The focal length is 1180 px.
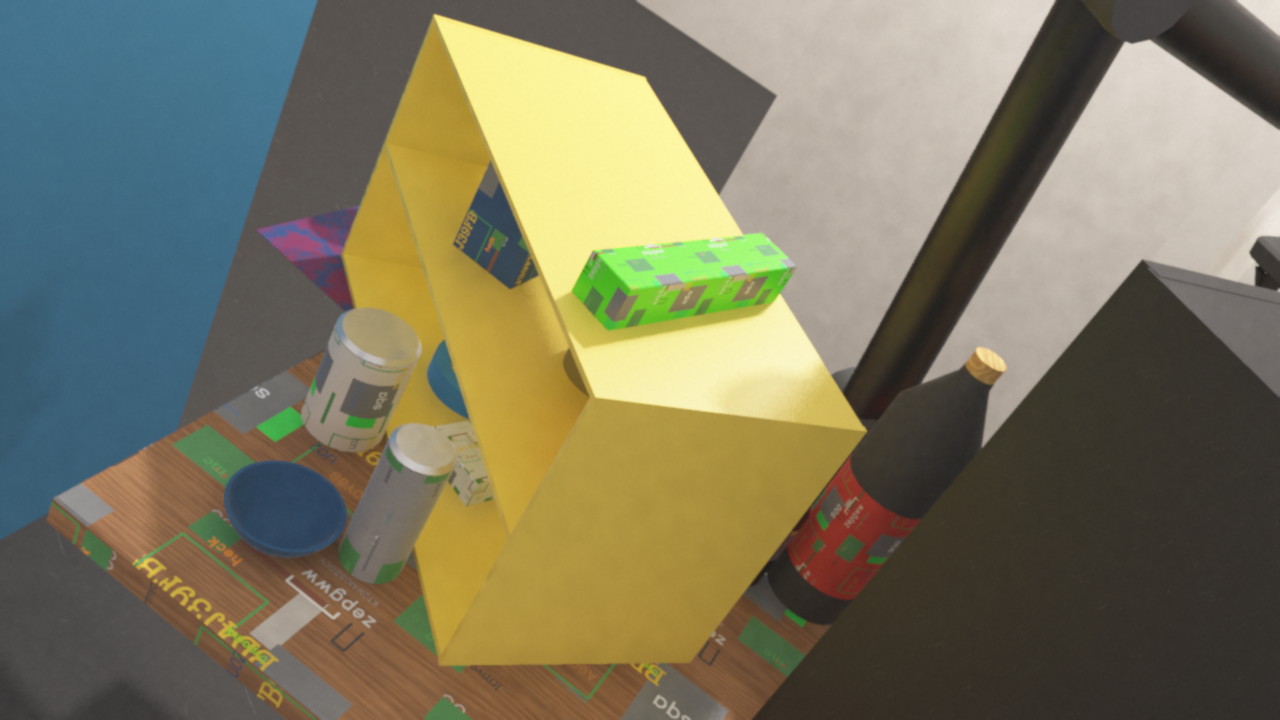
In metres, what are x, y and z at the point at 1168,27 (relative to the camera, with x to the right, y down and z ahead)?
(0.400, -0.252, 0.892)

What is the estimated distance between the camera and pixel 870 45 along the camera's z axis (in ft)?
7.05

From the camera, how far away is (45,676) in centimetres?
142.5

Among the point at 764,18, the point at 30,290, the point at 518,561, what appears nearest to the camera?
the point at 518,561

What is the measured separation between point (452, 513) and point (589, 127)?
0.36m

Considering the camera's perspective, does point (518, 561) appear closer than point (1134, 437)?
No

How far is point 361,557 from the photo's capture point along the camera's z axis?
906mm

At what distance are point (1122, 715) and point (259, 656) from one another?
22.54 inches

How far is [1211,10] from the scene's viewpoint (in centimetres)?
92.7

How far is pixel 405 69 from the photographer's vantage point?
3.11m

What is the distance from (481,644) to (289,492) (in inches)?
7.92

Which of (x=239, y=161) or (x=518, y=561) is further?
(x=239, y=161)

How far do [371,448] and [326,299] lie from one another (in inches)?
49.47

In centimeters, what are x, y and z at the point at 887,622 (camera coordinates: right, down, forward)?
(18.3, 19.4, 86.9)

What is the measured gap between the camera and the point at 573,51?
375.1 centimetres

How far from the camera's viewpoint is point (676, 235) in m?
0.97

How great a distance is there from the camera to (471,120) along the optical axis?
3.851ft
